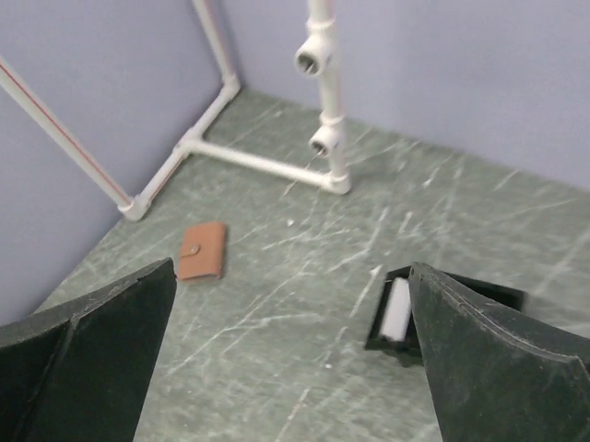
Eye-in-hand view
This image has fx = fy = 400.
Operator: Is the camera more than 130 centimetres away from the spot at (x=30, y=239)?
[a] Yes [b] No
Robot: b
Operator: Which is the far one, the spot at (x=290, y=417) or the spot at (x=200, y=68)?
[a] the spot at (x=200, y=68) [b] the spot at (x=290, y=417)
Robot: a
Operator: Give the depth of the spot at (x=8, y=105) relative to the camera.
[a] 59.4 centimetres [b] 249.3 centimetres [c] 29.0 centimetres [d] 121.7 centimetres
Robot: a
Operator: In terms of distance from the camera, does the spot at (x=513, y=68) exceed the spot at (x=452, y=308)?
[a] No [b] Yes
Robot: b
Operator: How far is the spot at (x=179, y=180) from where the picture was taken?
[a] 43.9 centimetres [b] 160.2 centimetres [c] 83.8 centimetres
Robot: c
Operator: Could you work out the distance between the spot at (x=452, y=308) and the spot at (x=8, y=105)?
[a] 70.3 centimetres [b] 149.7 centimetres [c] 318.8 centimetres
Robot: a
